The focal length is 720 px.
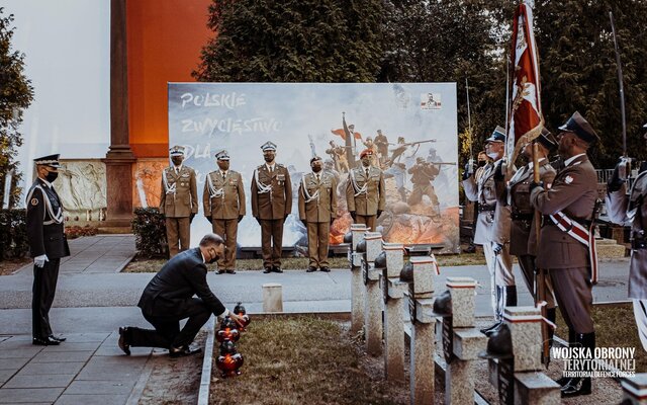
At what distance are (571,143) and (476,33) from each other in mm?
27000

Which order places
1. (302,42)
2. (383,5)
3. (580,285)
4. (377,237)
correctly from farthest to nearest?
(383,5) > (302,42) > (377,237) > (580,285)

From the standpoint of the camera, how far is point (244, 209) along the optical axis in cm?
1321

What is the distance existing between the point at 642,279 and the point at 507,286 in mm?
1775

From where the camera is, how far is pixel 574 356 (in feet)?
19.9

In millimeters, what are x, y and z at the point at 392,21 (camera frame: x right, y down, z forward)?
(2801, -7298, 29125)

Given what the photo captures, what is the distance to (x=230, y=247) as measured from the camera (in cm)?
1298

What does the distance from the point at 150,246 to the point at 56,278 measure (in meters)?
6.85

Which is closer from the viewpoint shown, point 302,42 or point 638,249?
point 638,249

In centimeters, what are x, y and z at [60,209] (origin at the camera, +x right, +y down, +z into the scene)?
(-295, 7, 808)

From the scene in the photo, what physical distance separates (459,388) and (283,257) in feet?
35.0

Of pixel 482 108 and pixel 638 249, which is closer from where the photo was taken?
pixel 638 249

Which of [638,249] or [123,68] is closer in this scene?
[638,249]

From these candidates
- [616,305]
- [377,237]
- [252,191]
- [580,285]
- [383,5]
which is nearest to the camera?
[580,285]

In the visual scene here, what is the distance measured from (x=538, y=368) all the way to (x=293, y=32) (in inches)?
724

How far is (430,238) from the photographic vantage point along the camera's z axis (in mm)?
15297

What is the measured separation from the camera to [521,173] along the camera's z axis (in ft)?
23.5

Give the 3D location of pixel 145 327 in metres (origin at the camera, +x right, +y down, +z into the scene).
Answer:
(-2.07, 1.45, 8.37)

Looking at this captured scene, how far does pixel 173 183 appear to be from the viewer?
13125mm

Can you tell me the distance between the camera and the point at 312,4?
21.0 meters

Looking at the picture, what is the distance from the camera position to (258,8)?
21156 mm

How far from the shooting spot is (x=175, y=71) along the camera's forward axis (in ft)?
79.3

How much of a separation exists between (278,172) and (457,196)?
435 centimetres
